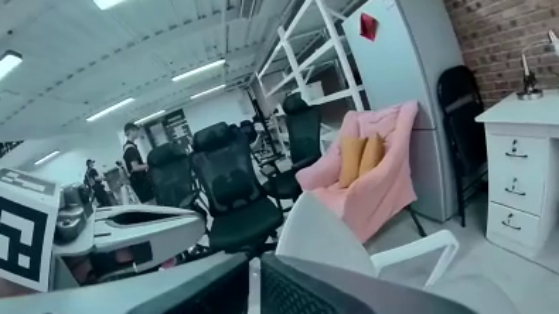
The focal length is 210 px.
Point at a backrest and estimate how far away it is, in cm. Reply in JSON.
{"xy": [222, 163], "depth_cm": 170.4}
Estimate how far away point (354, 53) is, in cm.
139.8
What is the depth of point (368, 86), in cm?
141.6
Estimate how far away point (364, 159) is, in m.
1.26
